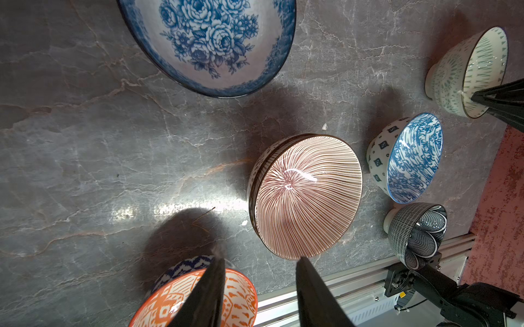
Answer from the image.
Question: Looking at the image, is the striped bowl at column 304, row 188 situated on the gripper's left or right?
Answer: Right.

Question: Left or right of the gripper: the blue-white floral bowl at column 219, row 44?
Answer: Left.

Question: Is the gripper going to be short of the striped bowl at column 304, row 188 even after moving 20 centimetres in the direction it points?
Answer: Nope.

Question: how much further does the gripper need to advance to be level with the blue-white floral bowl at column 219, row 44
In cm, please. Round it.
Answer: 13 centimetres.

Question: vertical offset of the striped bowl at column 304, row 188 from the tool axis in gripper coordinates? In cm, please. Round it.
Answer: 4 centimetres down.

